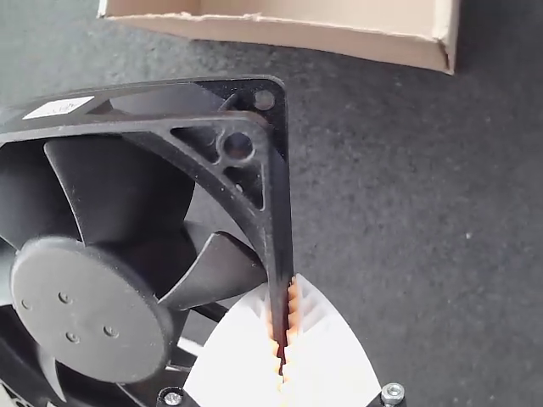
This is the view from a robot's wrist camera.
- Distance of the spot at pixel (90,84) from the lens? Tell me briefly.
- It's about 33 centimetres away.
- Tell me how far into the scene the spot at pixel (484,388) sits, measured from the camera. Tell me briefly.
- Depth: 25 centimetres.
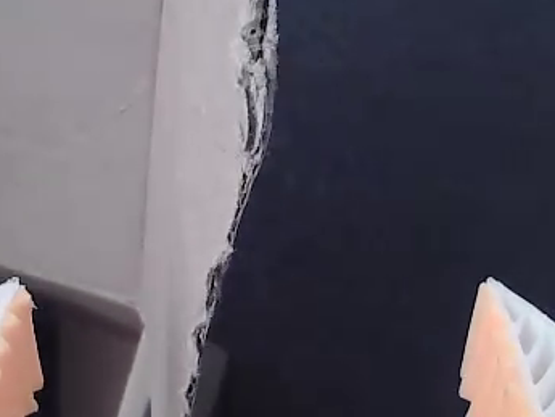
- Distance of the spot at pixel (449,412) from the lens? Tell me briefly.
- It's about 27 centimetres away.
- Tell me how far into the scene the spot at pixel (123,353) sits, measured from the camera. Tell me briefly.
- Depth: 29 centimetres.
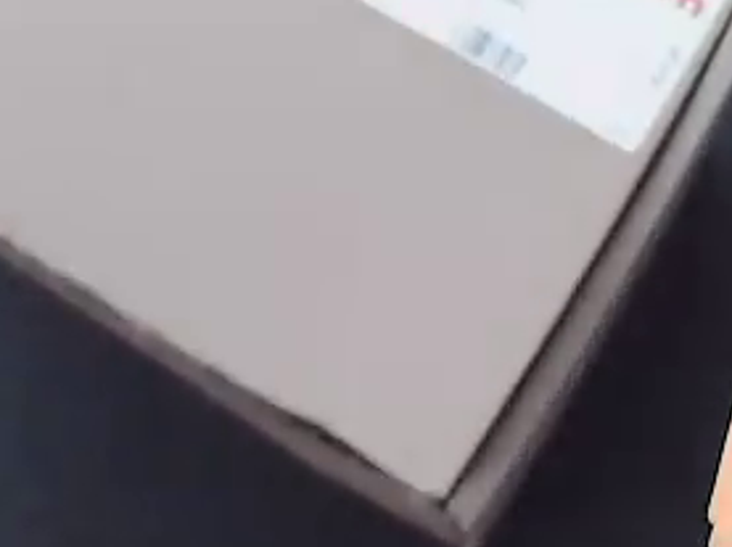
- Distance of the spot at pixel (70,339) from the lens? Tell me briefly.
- It's about 39 centimetres away.
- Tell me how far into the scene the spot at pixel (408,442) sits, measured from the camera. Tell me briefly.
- Depth: 28 centimetres.
